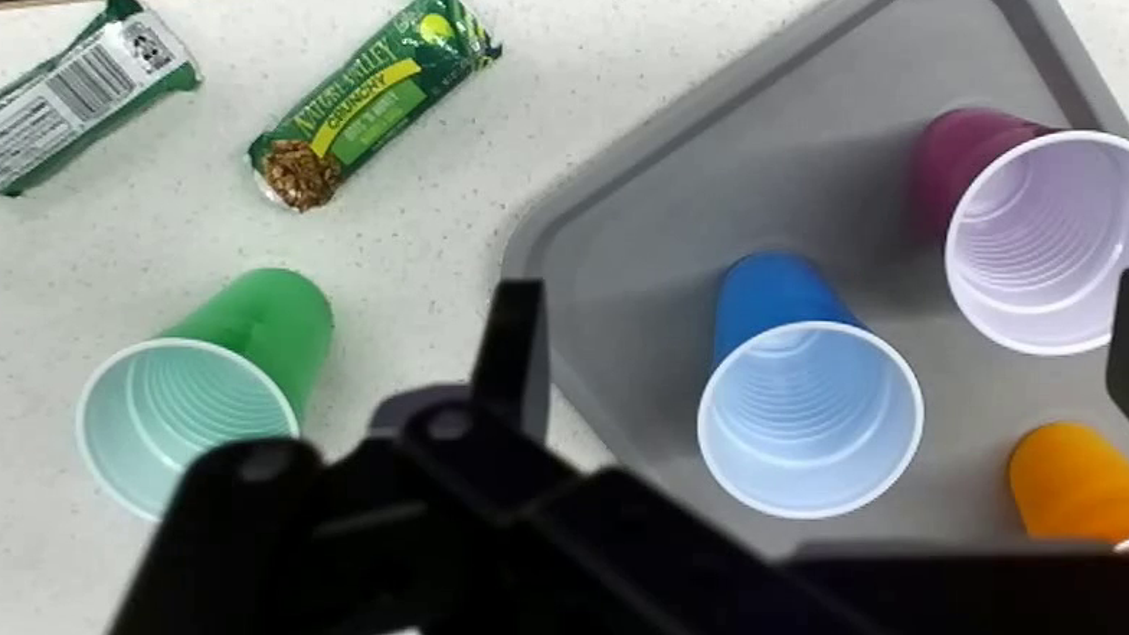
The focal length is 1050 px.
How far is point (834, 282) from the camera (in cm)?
54.0
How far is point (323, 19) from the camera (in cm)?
49.9
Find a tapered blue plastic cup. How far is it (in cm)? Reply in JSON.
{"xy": [812, 402], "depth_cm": 50.0}
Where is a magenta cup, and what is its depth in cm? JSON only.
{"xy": [1049, 205], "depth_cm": 49.3}
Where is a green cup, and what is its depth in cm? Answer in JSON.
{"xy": [203, 388], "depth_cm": 51.3}
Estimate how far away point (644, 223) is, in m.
0.530
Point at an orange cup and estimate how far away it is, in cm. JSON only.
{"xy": [1087, 496], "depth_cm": 49.6}
